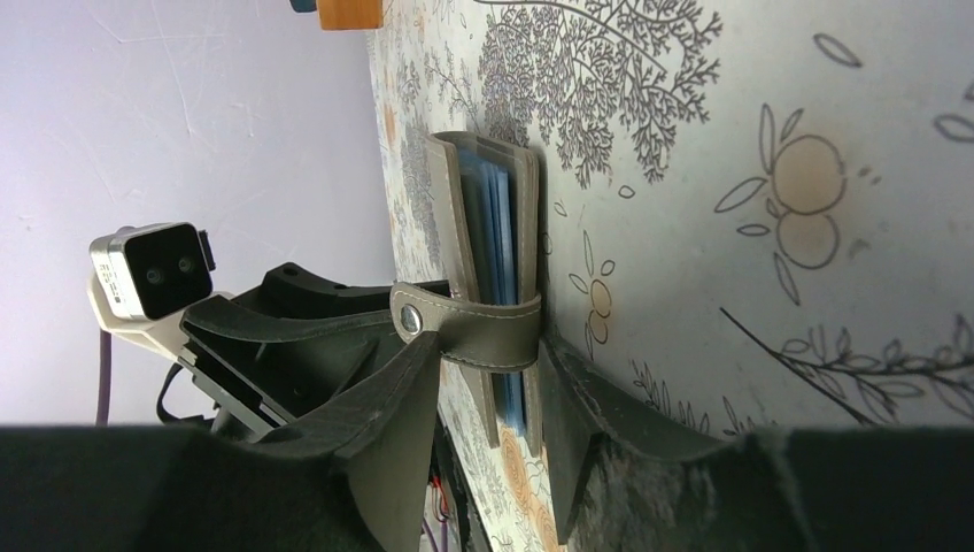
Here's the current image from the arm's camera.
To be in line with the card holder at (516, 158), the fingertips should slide 7 mm to the right.
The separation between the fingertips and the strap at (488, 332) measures 9 mm.
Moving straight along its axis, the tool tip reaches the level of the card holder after 32 mm.
